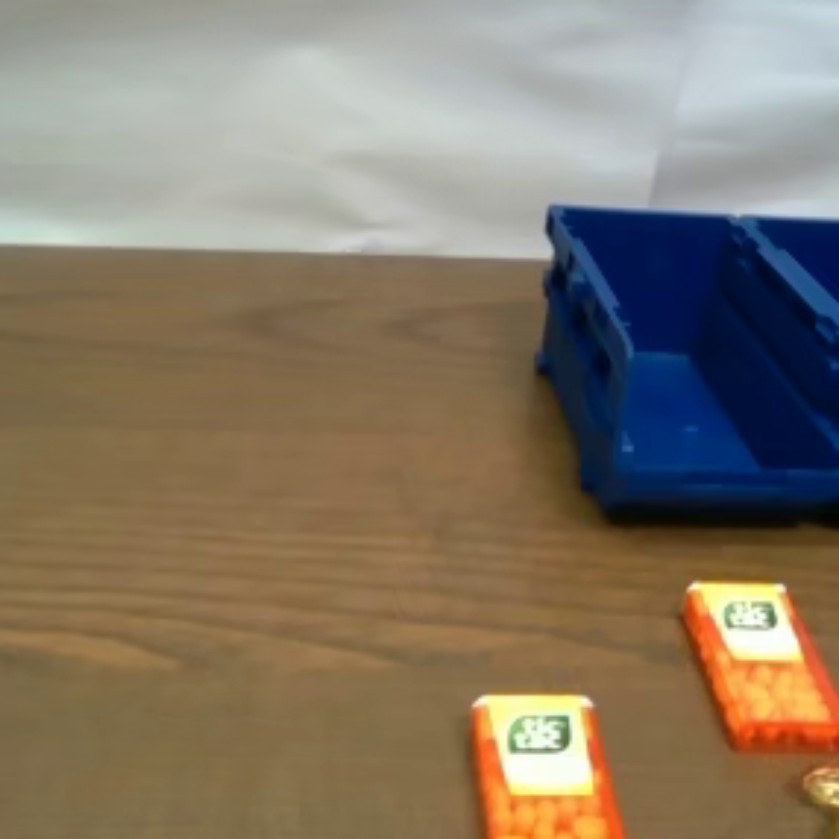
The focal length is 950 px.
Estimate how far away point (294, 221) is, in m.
0.616
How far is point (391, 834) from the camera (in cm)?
27.3
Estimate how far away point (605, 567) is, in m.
0.375
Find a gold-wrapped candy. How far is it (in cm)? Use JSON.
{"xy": [825, 781], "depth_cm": 29.1}
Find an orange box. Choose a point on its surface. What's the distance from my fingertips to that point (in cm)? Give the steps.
Where the fingertips would meet: pixel (375, 750), depth: about 9.6 cm
Orange box: pixel (775, 690), depth: about 31.1 cm
Forward = object depth - fingertip depth = 31.1 - 9.6 = 21.5 cm
Right of the fingertips: about 13.2 cm
Down from the fingertips: about 6.0 cm
Distance = sqrt(forward^2 + right^2 + down^2) = sqrt(21.5^2 + 13.2^2 + 6.0^2) = 25.9 cm
